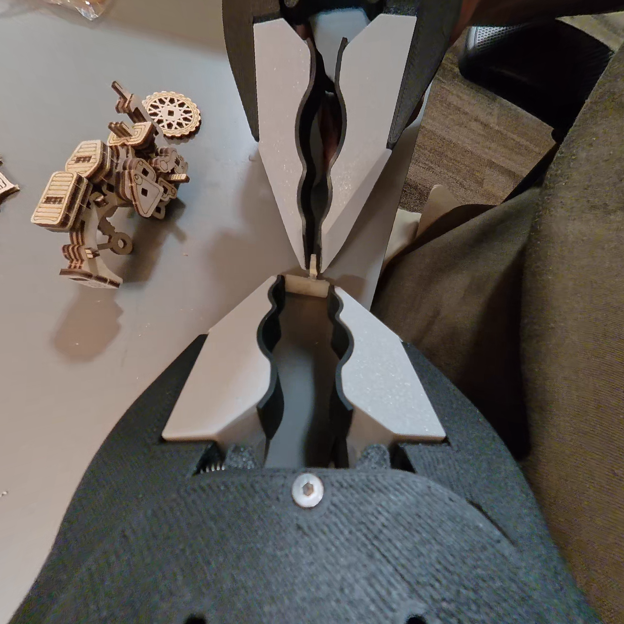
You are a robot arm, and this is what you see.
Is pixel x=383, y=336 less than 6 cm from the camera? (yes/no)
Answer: No.
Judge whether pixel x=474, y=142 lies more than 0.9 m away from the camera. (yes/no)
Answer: Yes.
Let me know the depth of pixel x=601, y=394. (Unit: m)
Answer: 0.08 m.
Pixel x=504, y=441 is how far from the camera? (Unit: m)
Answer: 0.11 m.
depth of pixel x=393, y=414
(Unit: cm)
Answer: 7 cm.
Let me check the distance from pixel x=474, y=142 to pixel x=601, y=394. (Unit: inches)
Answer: 66 in.
